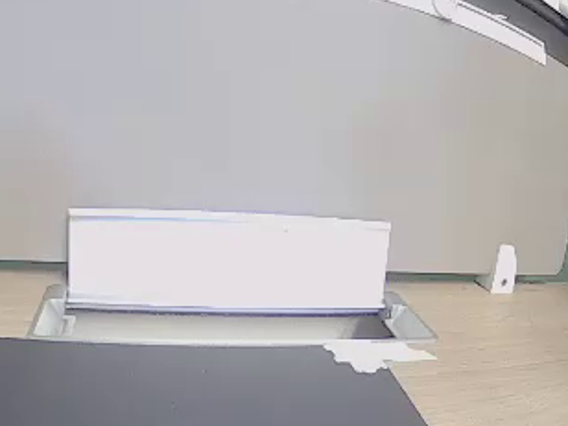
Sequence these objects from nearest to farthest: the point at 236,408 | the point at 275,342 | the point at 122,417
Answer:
the point at 122,417
the point at 236,408
the point at 275,342

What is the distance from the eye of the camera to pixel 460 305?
21.26 inches

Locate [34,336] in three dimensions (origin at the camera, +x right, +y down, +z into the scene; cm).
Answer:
(-19.3, 9.5, 36.5)

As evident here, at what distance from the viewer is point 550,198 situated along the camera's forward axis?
592 millimetres

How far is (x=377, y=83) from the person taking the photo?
19.50 inches

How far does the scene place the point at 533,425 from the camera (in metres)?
0.314

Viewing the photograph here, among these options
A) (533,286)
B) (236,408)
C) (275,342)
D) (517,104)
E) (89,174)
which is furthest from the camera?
(533,286)

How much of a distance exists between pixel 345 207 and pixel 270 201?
78 mm

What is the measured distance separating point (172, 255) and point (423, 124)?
29.1 cm

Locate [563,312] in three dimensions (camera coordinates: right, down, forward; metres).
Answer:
(0.387, 0.115, 0.555)

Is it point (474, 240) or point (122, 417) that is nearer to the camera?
point (122, 417)

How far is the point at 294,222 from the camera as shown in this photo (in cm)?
51.0

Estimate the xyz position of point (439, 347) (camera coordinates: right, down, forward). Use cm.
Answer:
(14.6, 11.7, 43.6)

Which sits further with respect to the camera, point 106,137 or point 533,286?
point 533,286

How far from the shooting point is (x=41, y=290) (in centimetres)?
44.8

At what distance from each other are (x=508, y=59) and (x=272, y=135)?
1.060 ft

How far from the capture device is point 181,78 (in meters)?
0.454

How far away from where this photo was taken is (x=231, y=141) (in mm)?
481

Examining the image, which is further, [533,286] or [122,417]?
[533,286]

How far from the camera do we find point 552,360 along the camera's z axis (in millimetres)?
422

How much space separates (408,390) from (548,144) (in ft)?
1.343

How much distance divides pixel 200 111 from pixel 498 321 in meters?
0.381

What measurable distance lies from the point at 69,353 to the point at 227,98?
0.262 metres
